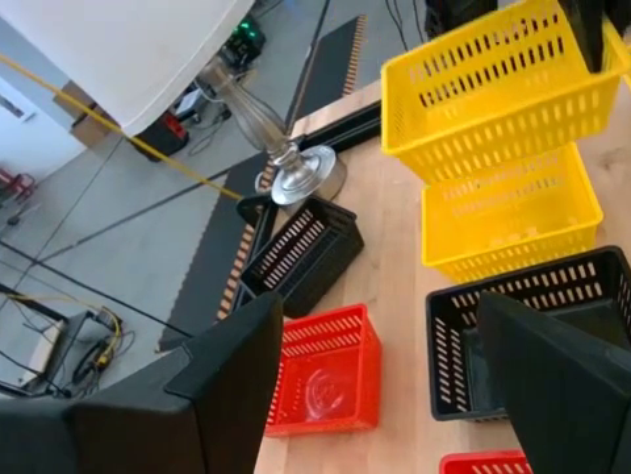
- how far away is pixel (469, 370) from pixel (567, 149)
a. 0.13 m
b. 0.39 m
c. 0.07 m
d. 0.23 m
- d.
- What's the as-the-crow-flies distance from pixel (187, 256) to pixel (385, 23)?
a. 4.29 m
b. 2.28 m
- b.
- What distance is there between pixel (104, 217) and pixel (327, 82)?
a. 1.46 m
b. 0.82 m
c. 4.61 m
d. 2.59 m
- d.
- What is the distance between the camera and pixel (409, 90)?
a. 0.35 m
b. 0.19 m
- a.
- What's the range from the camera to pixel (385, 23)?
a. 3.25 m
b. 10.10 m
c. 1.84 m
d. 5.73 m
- a.
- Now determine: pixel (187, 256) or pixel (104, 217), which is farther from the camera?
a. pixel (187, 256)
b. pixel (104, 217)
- b.
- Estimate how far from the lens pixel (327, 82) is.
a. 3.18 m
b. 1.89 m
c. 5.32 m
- a.
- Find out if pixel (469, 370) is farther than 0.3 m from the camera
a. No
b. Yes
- b.
